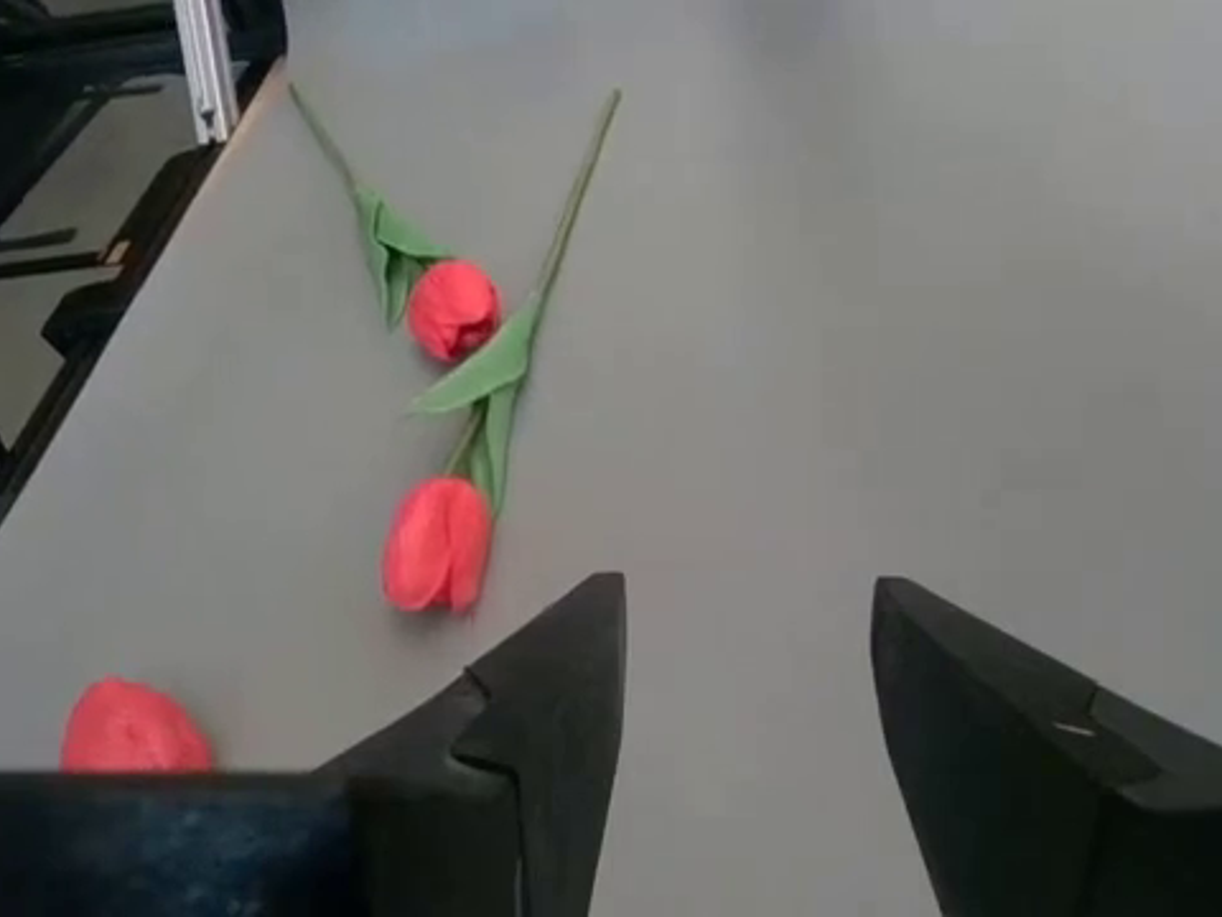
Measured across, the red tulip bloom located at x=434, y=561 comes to 3.3 cm.
